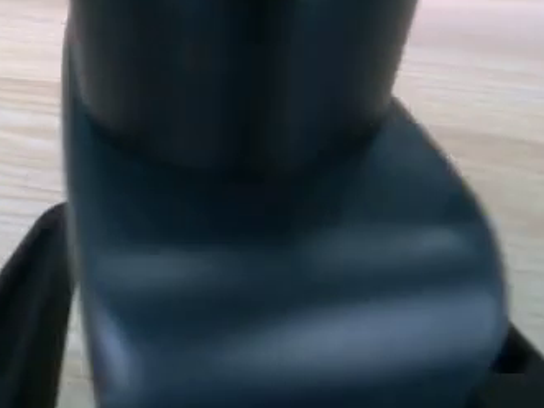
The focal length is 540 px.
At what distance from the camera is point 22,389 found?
0.073m

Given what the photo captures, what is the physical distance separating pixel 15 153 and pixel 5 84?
0.059 metres

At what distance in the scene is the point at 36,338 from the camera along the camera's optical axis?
8.2 centimetres

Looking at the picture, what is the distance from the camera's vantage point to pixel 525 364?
0.302 feet

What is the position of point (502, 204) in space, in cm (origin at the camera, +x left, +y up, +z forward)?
(-8.8, -0.1, 23.1)

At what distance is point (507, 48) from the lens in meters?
0.334

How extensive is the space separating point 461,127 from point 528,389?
0.198m

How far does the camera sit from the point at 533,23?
362 millimetres

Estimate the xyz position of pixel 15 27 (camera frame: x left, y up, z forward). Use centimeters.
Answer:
(14.8, 10.3, 30.4)

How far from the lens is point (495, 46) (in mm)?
335

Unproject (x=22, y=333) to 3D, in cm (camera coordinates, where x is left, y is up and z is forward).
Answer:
(4.0, -2.1, 8.1)

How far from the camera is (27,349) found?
0.257ft

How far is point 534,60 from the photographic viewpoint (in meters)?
0.327

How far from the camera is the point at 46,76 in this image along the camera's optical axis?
0.266 metres

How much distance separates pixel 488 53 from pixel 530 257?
0.513 ft
